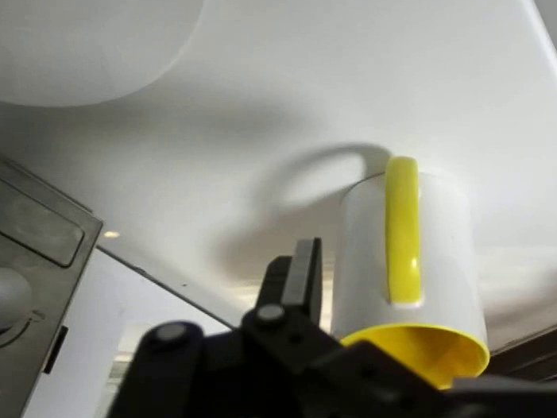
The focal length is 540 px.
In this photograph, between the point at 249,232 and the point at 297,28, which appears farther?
the point at 249,232

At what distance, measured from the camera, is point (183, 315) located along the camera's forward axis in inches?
16.27

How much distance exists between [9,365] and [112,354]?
0.081 meters

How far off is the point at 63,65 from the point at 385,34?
5.72 inches

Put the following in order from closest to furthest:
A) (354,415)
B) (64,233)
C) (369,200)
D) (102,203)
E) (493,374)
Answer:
(354,415) → (369,200) → (64,233) → (102,203) → (493,374)

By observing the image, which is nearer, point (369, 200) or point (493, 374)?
point (369, 200)

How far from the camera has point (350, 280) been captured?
276mm

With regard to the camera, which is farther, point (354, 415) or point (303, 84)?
point (303, 84)

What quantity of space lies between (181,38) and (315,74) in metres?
0.062

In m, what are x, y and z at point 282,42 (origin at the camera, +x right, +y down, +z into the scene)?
(0.002, -0.075, 0.246)

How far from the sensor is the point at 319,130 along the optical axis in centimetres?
28.6

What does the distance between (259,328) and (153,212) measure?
0.850ft

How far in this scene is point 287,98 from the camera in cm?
27.2

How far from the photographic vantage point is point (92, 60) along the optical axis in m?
0.256

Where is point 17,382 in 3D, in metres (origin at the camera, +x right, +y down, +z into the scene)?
(-0.121, 0.082, 0.282)

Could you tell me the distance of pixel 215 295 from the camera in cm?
43.5

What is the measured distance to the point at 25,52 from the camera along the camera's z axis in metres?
0.260

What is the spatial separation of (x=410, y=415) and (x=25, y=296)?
248 millimetres

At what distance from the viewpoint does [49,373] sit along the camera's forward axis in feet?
1.063

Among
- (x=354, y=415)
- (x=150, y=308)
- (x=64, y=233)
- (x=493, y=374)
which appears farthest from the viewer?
(x=493, y=374)

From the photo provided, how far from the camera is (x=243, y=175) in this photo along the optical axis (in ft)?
1.054

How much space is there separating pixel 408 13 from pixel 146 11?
0.110m

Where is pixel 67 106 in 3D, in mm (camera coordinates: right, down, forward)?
(-107, -53, 297)
